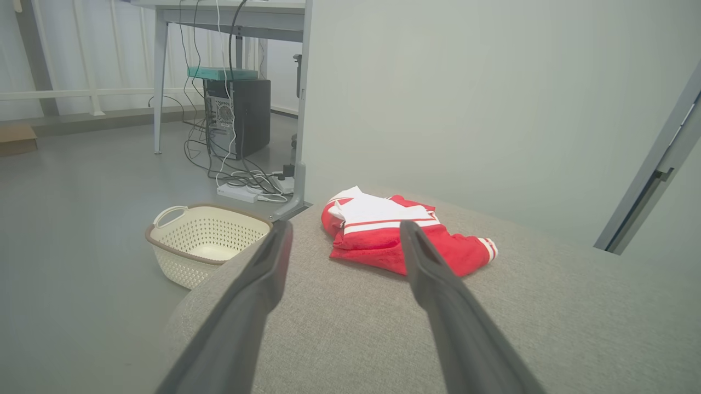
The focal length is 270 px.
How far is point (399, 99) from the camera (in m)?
0.80
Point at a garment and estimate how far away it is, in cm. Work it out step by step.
Location: (361, 216)
Opposite edges: (321, 216), (495, 257)
Size in pixels = √((495 − 321)² + (257 − 216)²) = 179 px
Real size ≈ 22.9 cm
Depth = focal length × real size / size in pixels = 270 × 22.9 / 179 = 34.5 cm
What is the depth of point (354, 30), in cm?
79.3
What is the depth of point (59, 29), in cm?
129.8
